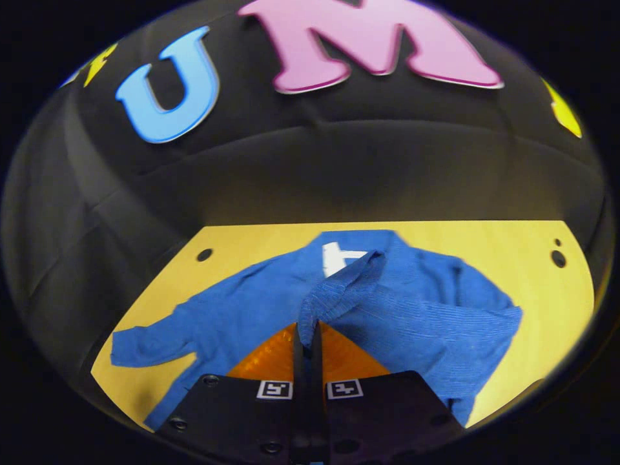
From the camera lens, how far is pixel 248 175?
411 millimetres

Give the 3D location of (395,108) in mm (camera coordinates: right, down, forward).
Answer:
(133, -216, 243)

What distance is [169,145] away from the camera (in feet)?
1.19

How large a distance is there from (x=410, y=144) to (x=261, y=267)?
1.195 feet

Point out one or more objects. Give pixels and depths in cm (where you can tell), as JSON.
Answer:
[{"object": "garment", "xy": [405, 310], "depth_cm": 20.6}, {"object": "small white label", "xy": [337, 257], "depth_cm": 35.3}, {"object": "table", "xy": [534, 259]}]

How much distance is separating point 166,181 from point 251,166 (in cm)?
29.0

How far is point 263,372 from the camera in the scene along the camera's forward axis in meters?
0.07

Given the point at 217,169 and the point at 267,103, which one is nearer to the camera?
the point at 267,103

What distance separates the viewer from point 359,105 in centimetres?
25.5

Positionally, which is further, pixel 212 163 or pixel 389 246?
pixel 212 163

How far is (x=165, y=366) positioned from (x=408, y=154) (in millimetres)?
578

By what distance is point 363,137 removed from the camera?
0.977 feet

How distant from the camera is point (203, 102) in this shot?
0.888 feet

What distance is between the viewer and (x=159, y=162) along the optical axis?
0.41 metres

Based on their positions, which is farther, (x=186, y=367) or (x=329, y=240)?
(x=329, y=240)

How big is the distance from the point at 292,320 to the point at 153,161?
55.7 centimetres

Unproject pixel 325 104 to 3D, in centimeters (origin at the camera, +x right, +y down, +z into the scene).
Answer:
(2.7, -22.9, 26.5)

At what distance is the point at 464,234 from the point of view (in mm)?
332
